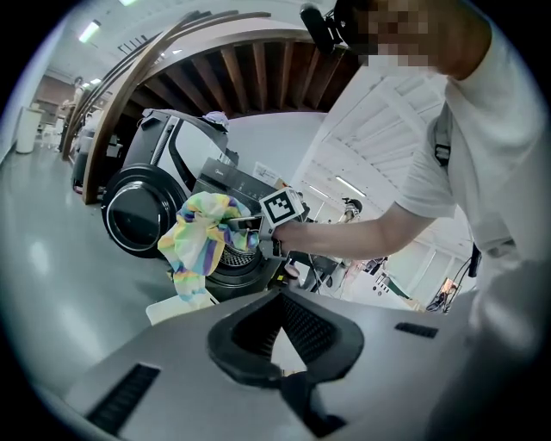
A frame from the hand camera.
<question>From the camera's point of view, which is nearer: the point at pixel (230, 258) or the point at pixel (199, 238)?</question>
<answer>The point at pixel (199, 238)</answer>
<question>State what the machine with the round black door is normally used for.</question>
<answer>It is normally used for washing or drying clothes.</answer>
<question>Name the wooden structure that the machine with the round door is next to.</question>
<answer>A staircase.</answer>
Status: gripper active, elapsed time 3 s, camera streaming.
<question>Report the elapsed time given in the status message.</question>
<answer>The elapsed time is 3 s.</answer>
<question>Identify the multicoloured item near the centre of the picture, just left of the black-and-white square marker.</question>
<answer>A colourful tie-dye cloth.</answer>
